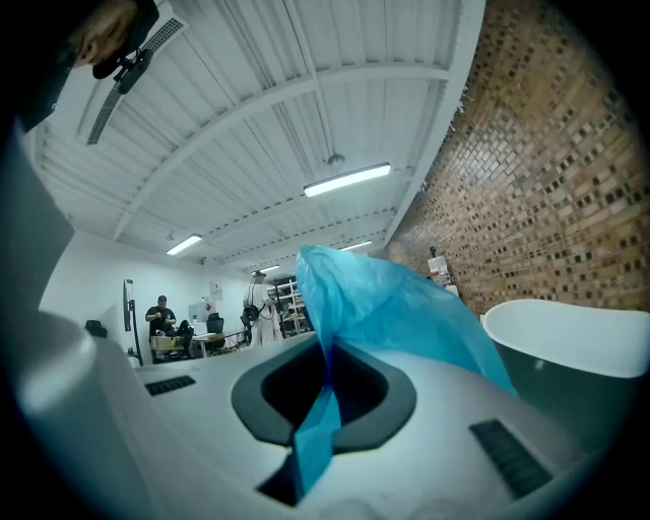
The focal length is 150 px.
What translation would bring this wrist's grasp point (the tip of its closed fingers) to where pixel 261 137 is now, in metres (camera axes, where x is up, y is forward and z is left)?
(1.366, 1.226, 0.710)

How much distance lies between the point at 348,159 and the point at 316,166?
459mm

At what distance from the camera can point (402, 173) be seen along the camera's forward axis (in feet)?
7.31

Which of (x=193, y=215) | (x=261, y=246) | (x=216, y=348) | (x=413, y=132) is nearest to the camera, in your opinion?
(x=413, y=132)

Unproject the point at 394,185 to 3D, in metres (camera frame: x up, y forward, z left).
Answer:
(1.357, 2.562, -1.258)

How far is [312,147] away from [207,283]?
169.43 inches

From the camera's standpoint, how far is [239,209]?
7.836 feet

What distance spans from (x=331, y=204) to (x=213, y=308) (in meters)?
3.79

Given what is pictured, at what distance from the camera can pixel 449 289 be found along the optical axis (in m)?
1.67

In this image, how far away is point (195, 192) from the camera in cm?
169.7

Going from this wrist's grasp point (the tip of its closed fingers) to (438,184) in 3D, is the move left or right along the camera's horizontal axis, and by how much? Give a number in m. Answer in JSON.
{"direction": "right", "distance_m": 1.440}

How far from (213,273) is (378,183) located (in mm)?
4858

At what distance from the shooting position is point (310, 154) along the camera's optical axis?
1716mm

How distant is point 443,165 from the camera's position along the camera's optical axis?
137.7cm

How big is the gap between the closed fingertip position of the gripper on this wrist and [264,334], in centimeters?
291.6

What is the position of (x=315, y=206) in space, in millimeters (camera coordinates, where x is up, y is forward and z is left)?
(992, 2861, 231)

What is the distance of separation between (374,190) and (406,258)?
70.36 inches

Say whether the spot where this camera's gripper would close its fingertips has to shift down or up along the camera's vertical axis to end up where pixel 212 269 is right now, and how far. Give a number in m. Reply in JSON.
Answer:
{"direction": "down", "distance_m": 0.302}

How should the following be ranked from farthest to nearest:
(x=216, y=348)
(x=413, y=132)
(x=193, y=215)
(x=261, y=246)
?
(x=261, y=246)
(x=216, y=348)
(x=193, y=215)
(x=413, y=132)

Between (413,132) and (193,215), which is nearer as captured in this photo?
(413,132)

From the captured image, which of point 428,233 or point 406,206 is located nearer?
point 428,233

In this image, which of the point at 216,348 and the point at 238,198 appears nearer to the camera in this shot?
the point at 238,198

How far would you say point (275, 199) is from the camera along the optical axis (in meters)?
2.41

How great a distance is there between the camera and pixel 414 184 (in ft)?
7.10

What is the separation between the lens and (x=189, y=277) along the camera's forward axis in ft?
10.26

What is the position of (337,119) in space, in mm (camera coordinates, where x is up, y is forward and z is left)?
(1487, 1300, -112)

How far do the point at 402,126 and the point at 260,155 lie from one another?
1.78 metres
